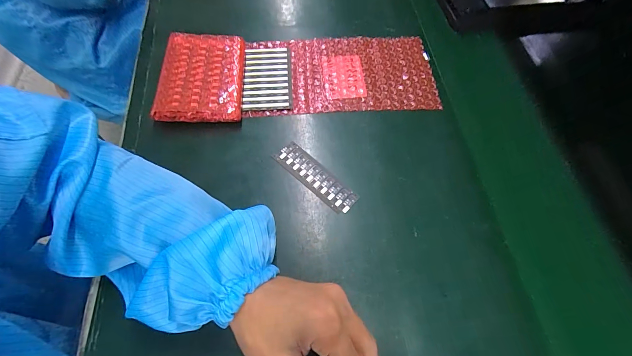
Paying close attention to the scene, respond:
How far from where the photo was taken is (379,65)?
15.52 inches

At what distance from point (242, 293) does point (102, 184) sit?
14.4cm

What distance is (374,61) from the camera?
15.65 inches

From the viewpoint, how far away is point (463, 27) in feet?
1.452

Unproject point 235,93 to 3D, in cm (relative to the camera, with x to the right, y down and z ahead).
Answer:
(-9.2, -9.7, 34.6)

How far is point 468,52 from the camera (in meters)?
0.444

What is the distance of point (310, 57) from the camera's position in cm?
39.7

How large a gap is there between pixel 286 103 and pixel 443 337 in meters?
0.285

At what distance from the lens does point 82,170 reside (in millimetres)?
240

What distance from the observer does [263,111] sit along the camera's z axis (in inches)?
14.06

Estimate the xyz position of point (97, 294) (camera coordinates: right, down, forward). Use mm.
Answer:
(-195, 104, 270)

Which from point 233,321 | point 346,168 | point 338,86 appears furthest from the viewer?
point 338,86

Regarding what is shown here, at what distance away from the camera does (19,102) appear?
23.0cm

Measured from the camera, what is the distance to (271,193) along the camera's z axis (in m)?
0.315

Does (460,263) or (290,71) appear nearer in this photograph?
(460,263)

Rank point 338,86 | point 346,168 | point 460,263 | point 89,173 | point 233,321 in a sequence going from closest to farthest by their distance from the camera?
point 233,321, point 89,173, point 460,263, point 346,168, point 338,86

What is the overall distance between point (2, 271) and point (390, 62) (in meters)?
0.440

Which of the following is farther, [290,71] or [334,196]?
[290,71]

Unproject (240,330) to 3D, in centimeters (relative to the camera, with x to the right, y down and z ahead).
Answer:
(-5.2, 10.6, 20.9)

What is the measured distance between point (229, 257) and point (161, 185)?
9.4 centimetres

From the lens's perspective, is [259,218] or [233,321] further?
[259,218]

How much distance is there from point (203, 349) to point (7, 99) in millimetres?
247

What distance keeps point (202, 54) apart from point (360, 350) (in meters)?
0.356
